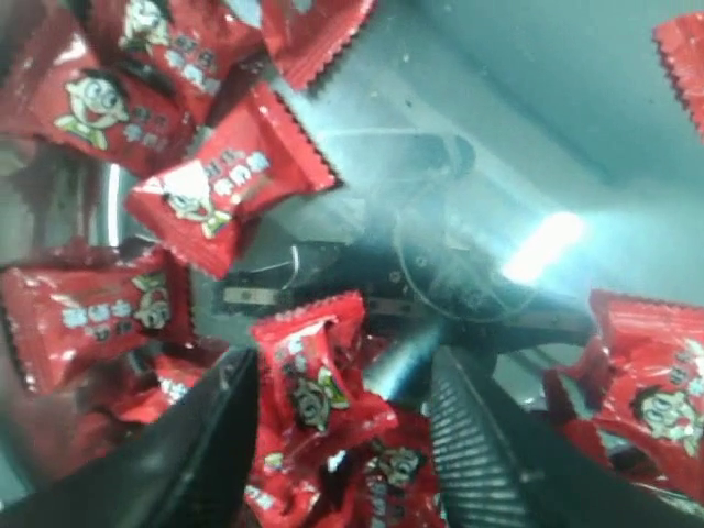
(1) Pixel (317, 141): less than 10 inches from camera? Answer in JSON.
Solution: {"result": true}
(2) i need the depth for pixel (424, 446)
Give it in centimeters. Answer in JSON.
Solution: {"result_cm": 13.5}
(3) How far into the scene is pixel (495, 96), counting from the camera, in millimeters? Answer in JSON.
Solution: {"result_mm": 130}
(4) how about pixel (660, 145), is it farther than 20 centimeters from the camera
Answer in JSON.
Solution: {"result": false}
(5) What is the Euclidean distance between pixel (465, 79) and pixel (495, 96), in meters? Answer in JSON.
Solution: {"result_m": 0.008}
